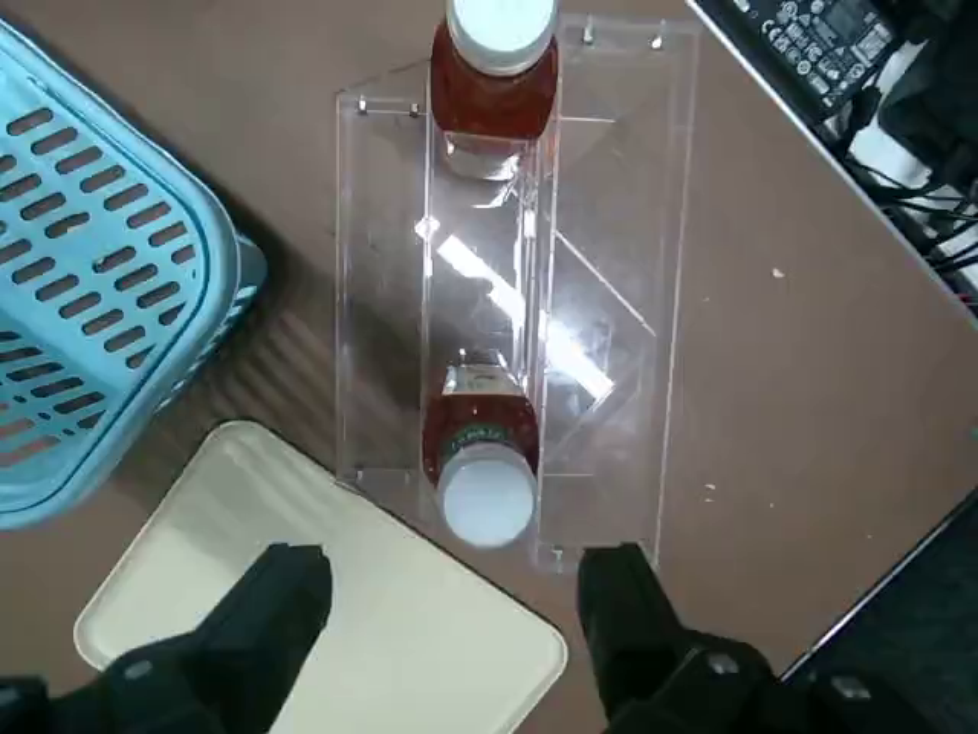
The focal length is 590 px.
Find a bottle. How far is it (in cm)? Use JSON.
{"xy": [480, 436], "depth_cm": 26.6}
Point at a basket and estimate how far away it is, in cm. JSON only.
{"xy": [127, 268], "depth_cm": 48.0}
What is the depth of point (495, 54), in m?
0.216
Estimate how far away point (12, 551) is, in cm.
50.9
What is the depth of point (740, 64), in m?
0.490
